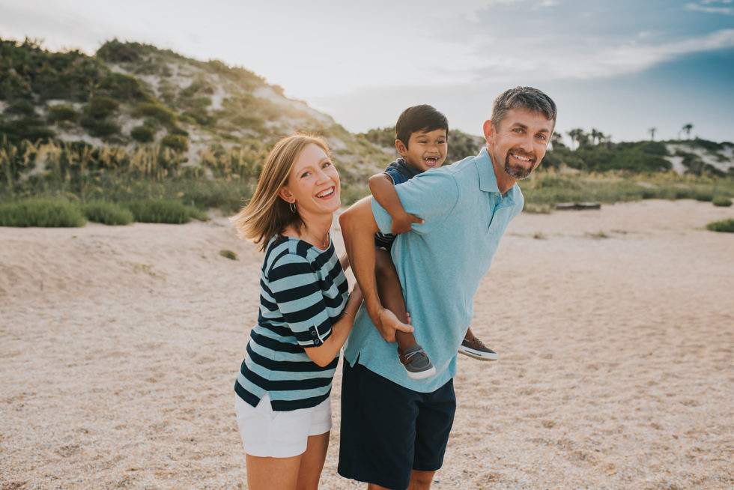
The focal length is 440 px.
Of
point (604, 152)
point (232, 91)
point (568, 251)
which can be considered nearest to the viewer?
point (568, 251)

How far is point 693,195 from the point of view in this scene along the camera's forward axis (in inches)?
958

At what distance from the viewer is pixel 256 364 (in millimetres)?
1686

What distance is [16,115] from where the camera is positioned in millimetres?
19266

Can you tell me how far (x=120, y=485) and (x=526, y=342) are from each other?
481 cm

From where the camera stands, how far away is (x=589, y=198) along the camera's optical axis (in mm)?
22859

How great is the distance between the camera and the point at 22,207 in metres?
9.05

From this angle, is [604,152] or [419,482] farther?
[604,152]

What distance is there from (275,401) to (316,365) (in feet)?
0.66

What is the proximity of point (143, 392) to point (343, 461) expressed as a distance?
120 inches

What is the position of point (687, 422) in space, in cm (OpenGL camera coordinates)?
(283, -157, -392)

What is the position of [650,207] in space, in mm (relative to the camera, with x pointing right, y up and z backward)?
(13472, 1762, -21109)

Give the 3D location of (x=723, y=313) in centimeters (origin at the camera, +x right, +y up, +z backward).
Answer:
(580, -112, -723)

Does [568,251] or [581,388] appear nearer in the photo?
[581,388]

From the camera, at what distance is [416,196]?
1.53m

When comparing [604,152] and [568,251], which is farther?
[604,152]

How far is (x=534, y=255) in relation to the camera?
11.8 metres

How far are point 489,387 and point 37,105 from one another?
24.2 m

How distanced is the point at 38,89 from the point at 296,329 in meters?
26.6

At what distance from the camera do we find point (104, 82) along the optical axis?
76.0 ft

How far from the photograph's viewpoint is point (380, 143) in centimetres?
3744

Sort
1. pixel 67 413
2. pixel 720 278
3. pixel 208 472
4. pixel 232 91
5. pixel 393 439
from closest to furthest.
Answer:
pixel 393 439, pixel 208 472, pixel 67 413, pixel 720 278, pixel 232 91

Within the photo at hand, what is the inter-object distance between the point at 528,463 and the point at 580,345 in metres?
3.07
